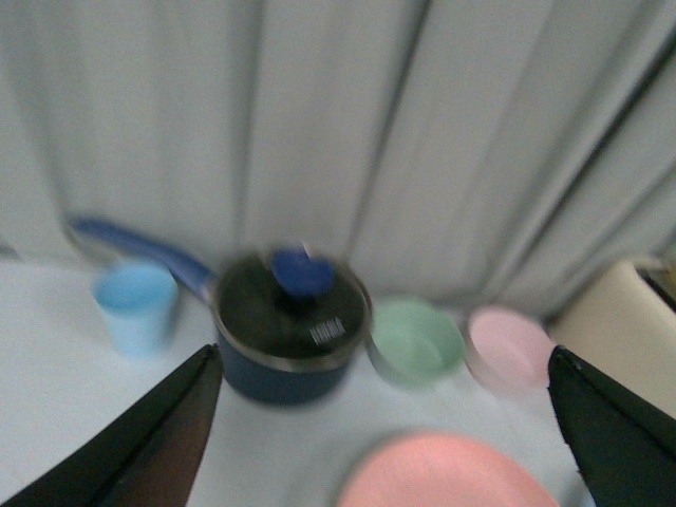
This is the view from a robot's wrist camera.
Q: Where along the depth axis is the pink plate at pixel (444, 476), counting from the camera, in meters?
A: The camera is 0.406 m from the pink plate at pixel (444, 476).
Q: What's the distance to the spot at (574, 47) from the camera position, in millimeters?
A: Close to 356 mm.
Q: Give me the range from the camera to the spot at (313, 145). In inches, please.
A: Roughly 15.7 in.
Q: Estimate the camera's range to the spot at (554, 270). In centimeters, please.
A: About 53.6 cm from the camera.
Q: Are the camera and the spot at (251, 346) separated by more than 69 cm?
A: No
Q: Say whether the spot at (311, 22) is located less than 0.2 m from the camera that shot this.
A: No
